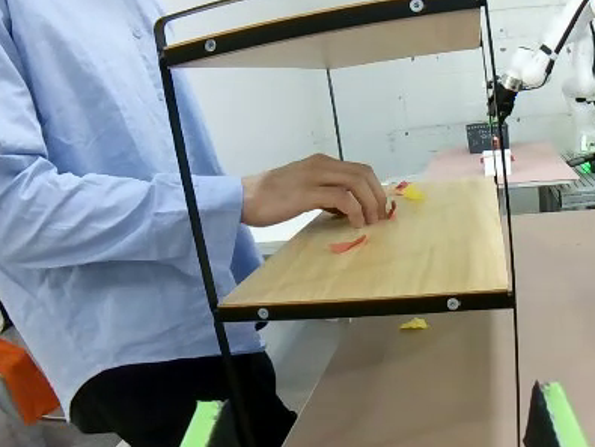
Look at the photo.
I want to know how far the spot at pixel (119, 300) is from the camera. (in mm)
Depth: 536 millimeters.
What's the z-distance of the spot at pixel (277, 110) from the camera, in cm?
291.4 centimeters.
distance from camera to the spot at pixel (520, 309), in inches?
Around 25.0 inches.
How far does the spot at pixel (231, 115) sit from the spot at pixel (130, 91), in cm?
187.0 centimeters or so.
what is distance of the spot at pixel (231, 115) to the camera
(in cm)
Maybe 239.6 centimeters.
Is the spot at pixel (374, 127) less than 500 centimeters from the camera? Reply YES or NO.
YES.
